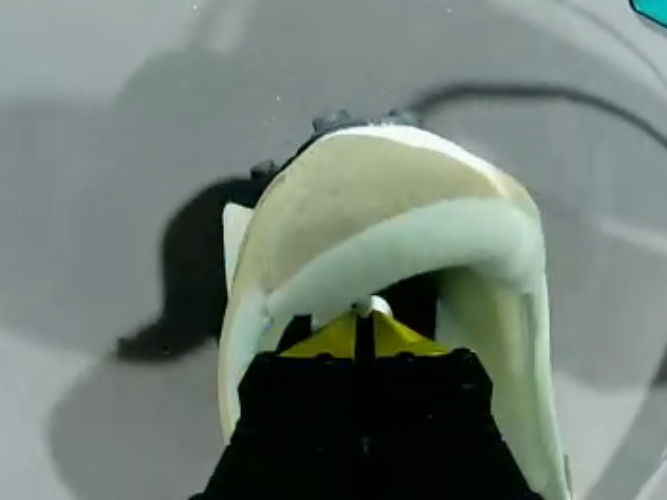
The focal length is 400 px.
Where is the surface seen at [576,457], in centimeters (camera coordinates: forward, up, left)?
(21.3, -15.3, -15.8)

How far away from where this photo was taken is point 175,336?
15.8cm

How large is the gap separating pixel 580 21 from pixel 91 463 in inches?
14.76

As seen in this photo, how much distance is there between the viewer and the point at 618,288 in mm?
206

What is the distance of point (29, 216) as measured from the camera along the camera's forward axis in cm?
14.1

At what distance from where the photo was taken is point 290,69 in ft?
0.518

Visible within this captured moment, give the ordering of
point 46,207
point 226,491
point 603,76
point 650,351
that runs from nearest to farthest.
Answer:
point 226,491
point 46,207
point 603,76
point 650,351

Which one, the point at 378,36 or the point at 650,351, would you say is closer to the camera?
the point at 378,36

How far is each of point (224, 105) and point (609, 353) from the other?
262 millimetres

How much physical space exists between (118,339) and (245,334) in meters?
0.087

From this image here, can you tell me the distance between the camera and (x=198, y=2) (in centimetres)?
14.6

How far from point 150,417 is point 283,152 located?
134 millimetres

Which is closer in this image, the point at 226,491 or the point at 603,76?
the point at 226,491

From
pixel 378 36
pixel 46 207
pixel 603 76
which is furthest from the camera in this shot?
pixel 603 76

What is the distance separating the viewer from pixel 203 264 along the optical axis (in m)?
0.159

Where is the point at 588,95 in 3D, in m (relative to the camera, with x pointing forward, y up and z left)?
(0.191, 0.086, -0.152)

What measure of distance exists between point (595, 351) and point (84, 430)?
283mm

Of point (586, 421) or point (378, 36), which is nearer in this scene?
point (378, 36)

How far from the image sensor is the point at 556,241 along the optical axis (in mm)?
192

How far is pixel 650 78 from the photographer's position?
0.672 ft

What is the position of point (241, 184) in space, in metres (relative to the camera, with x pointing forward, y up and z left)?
(0.159, 0.026, 0.037)

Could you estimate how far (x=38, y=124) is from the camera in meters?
0.138

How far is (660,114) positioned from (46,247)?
1.246 ft
